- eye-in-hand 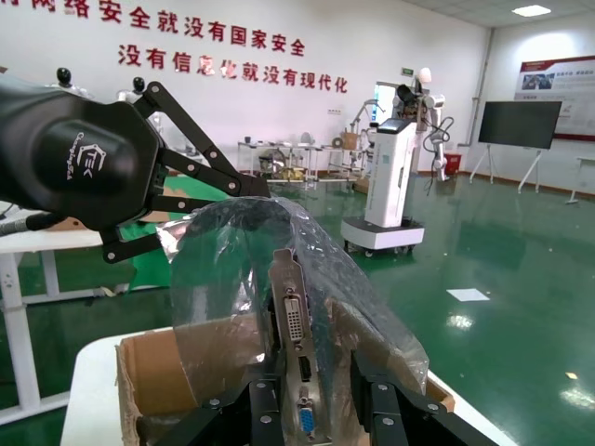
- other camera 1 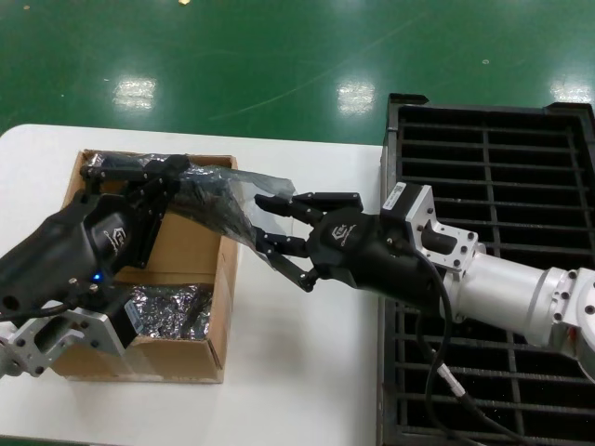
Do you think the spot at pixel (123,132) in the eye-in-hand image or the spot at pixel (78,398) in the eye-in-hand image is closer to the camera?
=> the spot at pixel (123,132) in the eye-in-hand image
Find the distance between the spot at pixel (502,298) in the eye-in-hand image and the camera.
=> ~2.64 m
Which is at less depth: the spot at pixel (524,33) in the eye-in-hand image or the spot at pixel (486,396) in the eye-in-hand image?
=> the spot at pixel (486,396) in the eye-in-hand image
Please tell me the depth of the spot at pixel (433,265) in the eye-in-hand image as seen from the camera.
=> ~3.19 m
